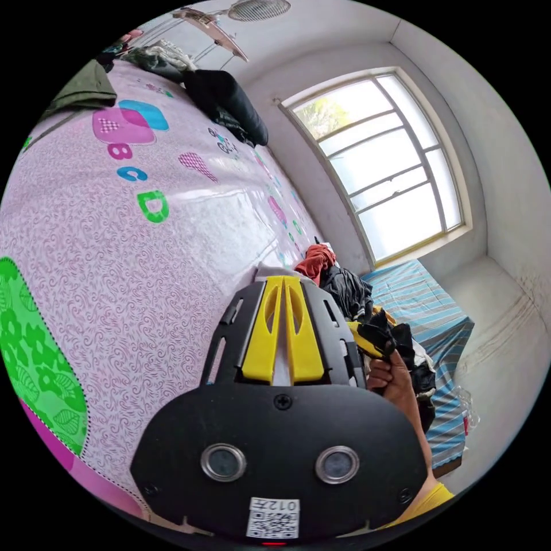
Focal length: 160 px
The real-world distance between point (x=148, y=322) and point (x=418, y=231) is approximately 3066 mm.
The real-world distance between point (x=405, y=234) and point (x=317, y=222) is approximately 1465 mm.
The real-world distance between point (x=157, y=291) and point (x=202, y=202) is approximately 214 mm.
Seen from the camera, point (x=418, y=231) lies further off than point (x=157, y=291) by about 1735 mm.
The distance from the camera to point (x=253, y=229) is 452 mm.
